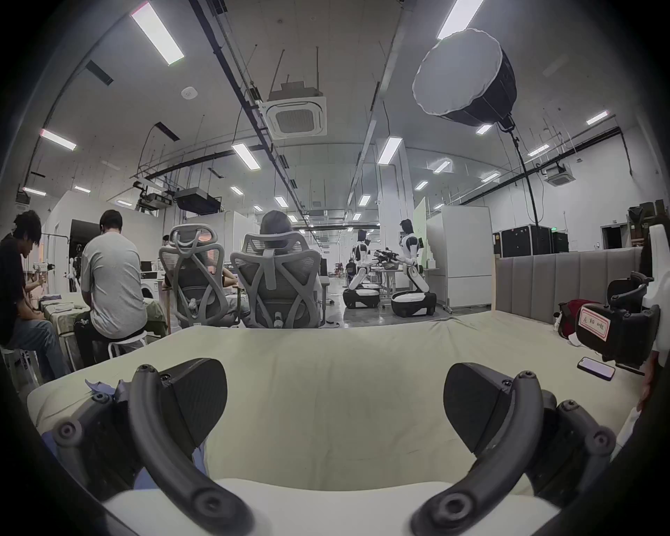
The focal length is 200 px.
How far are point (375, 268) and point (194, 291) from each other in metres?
3.35

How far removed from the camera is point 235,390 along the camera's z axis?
1.434ft

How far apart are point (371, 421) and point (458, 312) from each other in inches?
121.36

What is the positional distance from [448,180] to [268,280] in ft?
26.26

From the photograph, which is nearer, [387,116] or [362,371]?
[362,371]

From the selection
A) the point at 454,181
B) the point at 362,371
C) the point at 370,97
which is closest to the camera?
the point at 362,371

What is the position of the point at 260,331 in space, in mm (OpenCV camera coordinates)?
(-409, 340, 992)

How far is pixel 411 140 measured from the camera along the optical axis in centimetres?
542.0

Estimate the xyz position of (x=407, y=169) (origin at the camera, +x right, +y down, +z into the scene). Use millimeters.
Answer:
(2357, -3255, 5761)

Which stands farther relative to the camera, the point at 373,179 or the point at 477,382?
the point at 373,179

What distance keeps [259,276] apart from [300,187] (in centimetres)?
755.3

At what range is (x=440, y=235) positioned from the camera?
10.201 feet

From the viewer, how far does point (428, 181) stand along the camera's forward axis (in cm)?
660.3

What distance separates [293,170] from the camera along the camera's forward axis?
6814mm

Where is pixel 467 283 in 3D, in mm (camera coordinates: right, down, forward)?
(2202, 257, 2855)

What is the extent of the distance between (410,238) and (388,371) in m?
2.66

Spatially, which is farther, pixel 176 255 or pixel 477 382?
pixel 176 255

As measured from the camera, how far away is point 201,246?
1.08 meters

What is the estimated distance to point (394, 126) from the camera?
4779 millimetres

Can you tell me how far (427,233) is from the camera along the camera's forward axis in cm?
365.2

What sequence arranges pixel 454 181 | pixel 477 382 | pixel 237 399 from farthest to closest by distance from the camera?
pixel 454 181 → pixel 237 399 → pixel 477 382

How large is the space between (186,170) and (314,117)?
5914 millimetres

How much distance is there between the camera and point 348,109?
13.442 feet
